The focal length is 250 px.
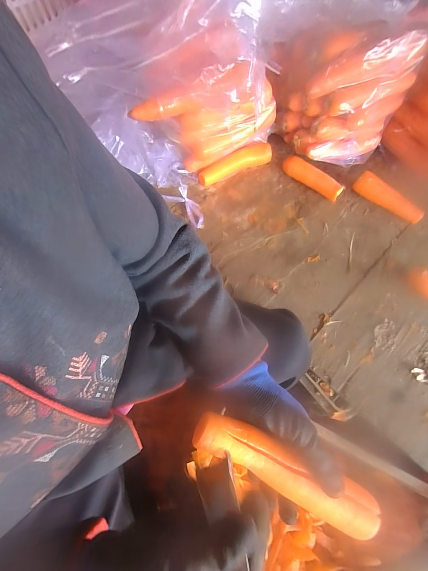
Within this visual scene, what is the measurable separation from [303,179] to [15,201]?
641mm

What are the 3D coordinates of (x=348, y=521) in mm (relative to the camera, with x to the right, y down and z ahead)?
(134, 235, 235)

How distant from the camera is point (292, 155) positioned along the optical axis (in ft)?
2.144

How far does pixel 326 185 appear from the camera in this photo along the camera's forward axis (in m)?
0.619

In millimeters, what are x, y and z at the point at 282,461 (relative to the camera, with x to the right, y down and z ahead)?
(68, 175, 237)

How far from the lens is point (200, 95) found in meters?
0.446

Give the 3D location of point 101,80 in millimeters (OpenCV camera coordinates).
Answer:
(-193, -352, 445)

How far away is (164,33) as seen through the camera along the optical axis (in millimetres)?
434

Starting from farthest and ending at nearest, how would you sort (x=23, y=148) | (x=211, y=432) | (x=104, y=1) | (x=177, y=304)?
(x=104, y=1)
(x=177, y=304)
(x=211, y=432)
(x=23, y=148)

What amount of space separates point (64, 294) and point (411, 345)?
0.598 m

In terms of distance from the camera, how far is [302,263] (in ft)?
1.830

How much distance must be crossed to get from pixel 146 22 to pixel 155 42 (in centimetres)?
3.2

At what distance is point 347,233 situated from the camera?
58.3 cm

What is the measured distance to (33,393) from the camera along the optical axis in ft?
0.559

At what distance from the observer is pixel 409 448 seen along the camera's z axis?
41.5cm

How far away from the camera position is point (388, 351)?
478 mm

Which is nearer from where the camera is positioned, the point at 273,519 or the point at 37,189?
the point at 37,189

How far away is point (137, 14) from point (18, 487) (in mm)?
670

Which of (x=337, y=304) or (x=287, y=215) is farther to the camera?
(x=287, y=215)

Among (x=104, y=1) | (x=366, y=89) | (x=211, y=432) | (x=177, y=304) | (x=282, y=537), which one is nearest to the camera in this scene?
(x=211, y=432)

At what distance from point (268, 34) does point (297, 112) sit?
188 mm

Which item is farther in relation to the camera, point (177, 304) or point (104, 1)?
point (104, 1)

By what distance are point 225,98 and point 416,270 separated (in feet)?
1.696
